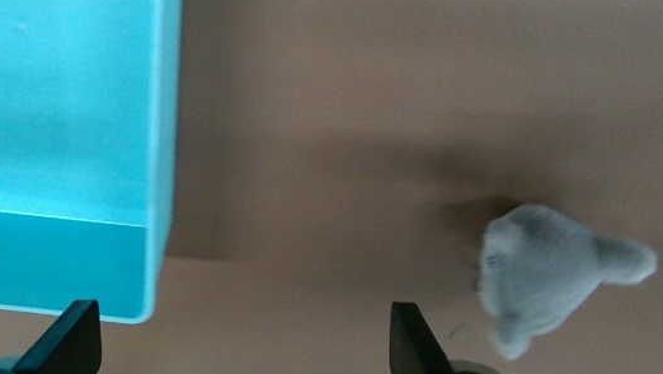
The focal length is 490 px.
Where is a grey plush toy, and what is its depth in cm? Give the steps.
Position in the image: (544, 262)
Opposite edges: (519, 207), (579, 305)
Apparent size = sqrt((579 - 519)**2 + (305 - 207)**2) = 115 px
Physical size ~ 8.3 cm
Depth = focal length * physical size / apparent size = 490 * 8.3 / 115 = 35.4 cm
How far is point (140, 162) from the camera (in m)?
0.380
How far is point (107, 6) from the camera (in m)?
0.338
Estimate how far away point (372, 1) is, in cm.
33.6
